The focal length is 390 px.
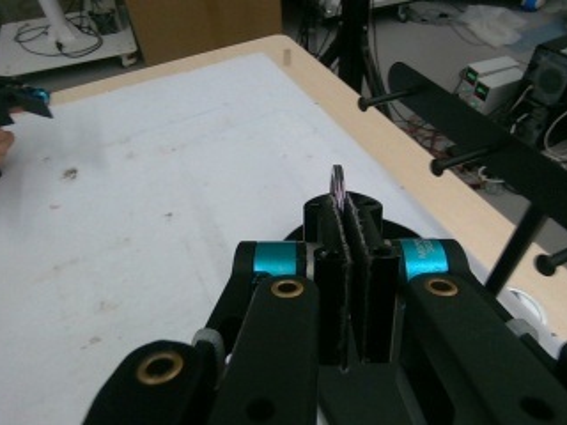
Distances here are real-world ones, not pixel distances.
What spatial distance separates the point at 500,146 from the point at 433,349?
0.169 meters

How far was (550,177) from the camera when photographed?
17.5cm

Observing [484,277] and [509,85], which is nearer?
[484,277]

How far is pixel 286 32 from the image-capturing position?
7.296 ft

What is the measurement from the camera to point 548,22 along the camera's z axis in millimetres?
2126

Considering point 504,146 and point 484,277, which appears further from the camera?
point 484,277

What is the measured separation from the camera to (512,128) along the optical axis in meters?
1.428

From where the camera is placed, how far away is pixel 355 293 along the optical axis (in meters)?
0.086

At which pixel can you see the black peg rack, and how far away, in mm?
[493, 160], 200 mm

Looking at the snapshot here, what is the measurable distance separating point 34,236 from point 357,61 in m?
1.359

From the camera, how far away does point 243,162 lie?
1.570 ft

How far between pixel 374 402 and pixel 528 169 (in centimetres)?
19.4

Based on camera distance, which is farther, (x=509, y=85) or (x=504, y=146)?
(x=509, y=85)

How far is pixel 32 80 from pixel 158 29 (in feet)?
2.178

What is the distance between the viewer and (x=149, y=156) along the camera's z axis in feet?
1.626

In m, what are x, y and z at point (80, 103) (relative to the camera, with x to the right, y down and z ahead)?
(-0.304, -0.164, 0.587)

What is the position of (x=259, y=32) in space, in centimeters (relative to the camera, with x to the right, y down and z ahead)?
(-12.5, -96.1, 205.6)

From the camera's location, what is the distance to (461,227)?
40.7cm
